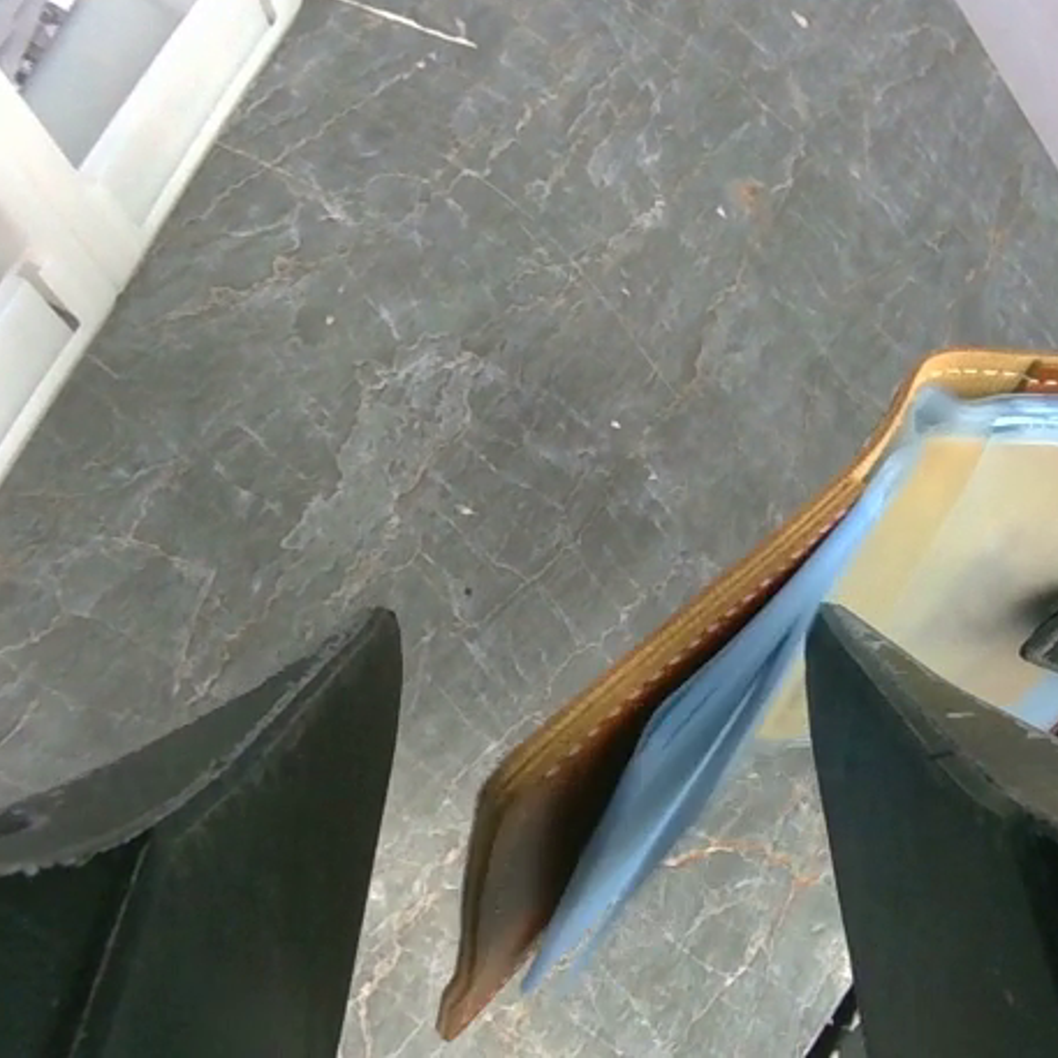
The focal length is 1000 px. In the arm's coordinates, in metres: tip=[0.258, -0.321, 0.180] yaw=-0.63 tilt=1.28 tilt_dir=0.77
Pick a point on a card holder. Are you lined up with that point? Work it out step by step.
Card holder: pixel (552, 785)
Where the gripper would land, going straight down: (600, 630)
Gap right in the image: about -0.014 m
Gap up in the image: about -0.024 m
Image right, in the arm's axes = (cos(yaw), sin(yaw)) = (cos(-0.63), sin(-0.63)) = (0.808, -0.589)
Image up, in the arm's axes = (-sin(yaw), cos(yaw)) = (0.589, 0.808)
Move = gap right * image right + gap up * image up = -0.014 * (0.808, -0.589) + (-0.024) * (0.589, 0.808) = (-0.025, -0.011) m
New position = tip + move = (0.258, -0.321) + (-0.025, -0.011) = (0.233, -0.332) m
Length of the move = sqrt((-0.025)^2 + (-0.011)^2) = 0.027 m
Lined up (within 0.02 m)? 0.027 >= 0.02, so no
